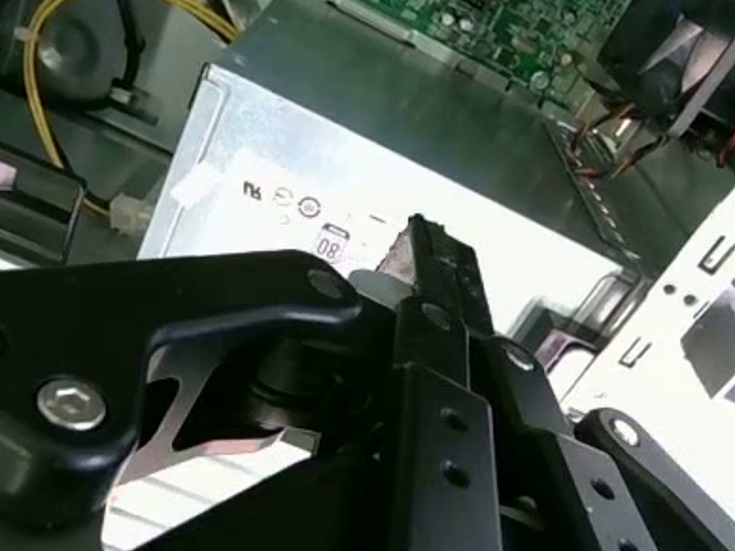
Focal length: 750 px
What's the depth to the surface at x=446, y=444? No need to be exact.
It's about 9 cm away.

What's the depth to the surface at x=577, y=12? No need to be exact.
It's about 32 cm away.

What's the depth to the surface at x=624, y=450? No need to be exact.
It's about 11 cm away.

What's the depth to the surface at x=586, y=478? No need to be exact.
It's about 9 cm away.

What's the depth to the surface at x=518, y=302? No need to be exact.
It's about 23 cm away.

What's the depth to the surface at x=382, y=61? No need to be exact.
It's about 30 cm away.

